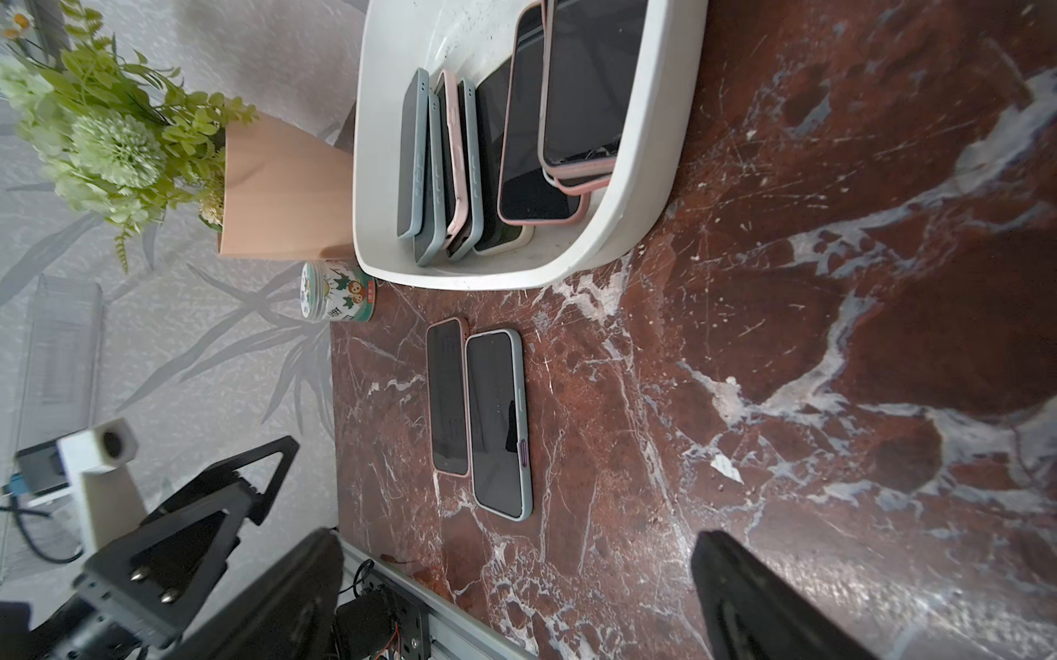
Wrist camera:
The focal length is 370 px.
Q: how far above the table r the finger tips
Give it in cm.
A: 15.2 cm.
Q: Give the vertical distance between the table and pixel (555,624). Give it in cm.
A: 0.0 cm.
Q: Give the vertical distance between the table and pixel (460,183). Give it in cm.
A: 3.8 cm.
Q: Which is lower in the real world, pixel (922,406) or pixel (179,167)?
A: Pixel (922,406).
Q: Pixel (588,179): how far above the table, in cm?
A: 3.6 cm.
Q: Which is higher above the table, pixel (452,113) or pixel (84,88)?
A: Pixel (84,88).
